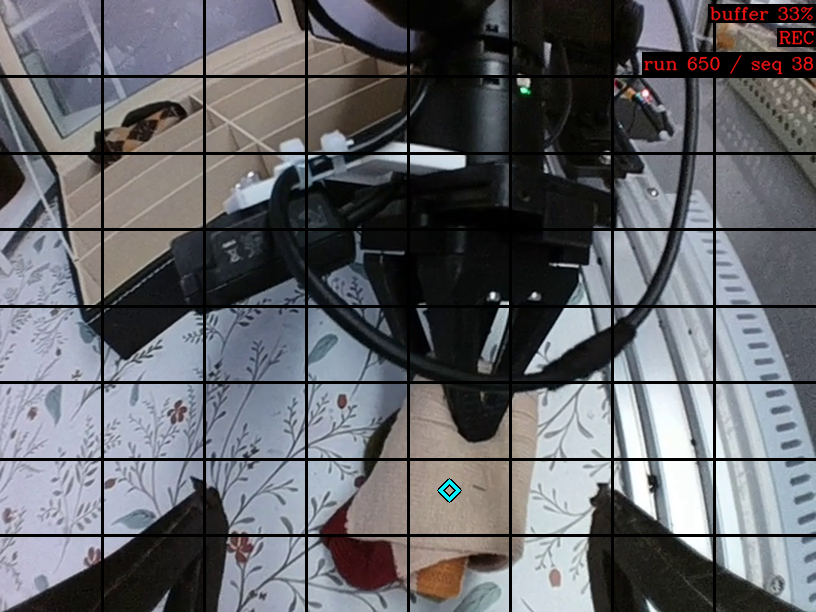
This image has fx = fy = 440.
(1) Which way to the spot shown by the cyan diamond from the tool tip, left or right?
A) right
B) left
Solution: A) right
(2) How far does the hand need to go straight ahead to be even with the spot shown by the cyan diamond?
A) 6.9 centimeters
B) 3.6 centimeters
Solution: B) 3.6 centimeters
